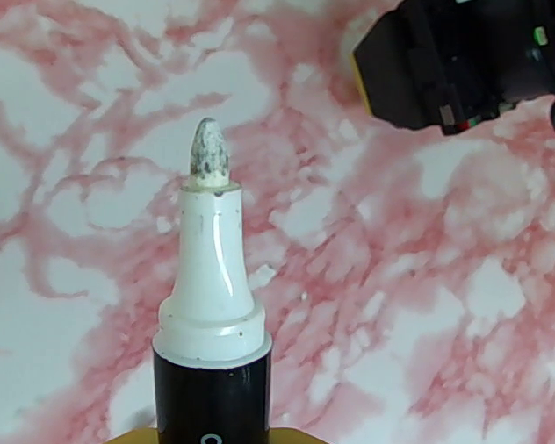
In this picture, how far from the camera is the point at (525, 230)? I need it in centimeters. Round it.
About 37 cm
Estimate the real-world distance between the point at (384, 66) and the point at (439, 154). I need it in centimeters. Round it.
About 9 cm
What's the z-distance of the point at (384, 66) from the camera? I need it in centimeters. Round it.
About 29 cm
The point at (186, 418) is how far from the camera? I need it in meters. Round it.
About 0.07 m
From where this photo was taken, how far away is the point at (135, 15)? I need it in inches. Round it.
About 12 in
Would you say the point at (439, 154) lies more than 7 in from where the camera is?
Yes
